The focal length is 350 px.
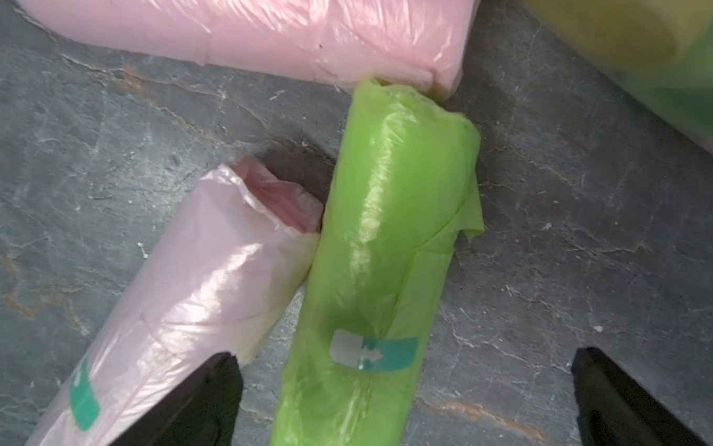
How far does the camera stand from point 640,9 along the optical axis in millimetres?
89

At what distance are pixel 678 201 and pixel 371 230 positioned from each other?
5.85 inches

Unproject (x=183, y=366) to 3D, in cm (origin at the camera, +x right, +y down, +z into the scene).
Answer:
(-5.4, 4.2, 12.7)

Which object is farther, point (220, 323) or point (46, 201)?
point (46, 201)

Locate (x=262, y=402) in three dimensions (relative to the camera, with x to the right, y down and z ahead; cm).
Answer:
(-4.1, 7.5, 17.7)

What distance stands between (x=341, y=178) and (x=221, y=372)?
0.058 metres

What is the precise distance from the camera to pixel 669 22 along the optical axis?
0.086m

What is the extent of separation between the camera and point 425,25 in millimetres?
98

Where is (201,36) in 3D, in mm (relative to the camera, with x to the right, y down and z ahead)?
(-48, -55, 112)

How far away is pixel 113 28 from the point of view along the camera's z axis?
115 millimetres

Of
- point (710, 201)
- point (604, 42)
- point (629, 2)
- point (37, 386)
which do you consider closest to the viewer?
point (629, 2)

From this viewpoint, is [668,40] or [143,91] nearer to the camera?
[668,40]

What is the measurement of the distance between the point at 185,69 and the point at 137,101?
0.023 m

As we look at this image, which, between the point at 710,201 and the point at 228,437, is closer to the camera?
the point at 228,437

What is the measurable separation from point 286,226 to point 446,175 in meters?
0.053

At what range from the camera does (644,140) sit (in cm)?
13.9

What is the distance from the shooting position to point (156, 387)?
0.128 meters

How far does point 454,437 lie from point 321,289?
0.363 feet

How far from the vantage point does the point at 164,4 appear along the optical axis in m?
0.105

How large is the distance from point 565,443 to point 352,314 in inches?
5.47

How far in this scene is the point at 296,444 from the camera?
0.127 metres

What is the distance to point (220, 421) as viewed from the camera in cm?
10.1

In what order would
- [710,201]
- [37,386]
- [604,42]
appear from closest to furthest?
[604,42] < [710,201] < [37,386]
